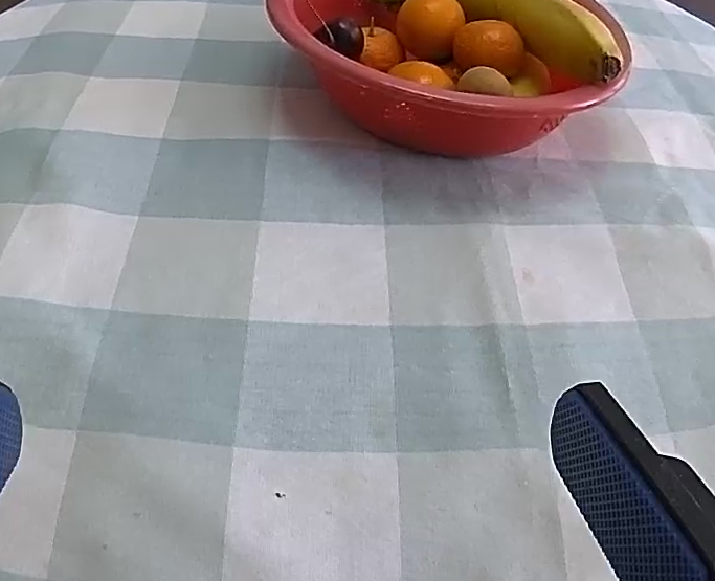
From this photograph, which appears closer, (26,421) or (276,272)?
(26,421)

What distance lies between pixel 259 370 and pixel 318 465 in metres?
0.04

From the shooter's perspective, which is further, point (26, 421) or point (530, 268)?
point (530, 268)

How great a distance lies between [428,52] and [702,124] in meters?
0.19

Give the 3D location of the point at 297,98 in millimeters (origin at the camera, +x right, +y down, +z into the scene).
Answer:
(-32, -103, 337)

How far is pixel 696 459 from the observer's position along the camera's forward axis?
21.8cm

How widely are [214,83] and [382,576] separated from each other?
0.27m

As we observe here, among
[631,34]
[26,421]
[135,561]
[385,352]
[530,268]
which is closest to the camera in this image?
[135,561]

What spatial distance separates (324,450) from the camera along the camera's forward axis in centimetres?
21.2

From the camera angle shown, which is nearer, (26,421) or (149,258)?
(26,421)

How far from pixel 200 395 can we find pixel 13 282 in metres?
0.10

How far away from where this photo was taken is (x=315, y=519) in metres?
0.20

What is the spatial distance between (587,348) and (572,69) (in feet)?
0.43

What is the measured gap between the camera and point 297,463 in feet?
0.68

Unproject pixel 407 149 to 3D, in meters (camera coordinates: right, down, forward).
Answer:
(0.026, -0.070, 0.316)

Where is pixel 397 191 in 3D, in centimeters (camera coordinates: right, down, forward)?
(1.9, -4.6, 29.7)

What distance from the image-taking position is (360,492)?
20.3cm

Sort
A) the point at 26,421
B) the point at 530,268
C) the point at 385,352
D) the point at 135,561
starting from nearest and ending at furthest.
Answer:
1. the point at 135,561
2. the point at 26,421
3. the point at 385,352
4. the point at 530,268

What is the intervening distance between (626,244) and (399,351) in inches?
5.03

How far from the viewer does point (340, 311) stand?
0.25 metres

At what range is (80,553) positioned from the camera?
0.577ft

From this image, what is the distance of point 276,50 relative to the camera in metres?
0.37

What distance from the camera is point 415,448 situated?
0.22 m
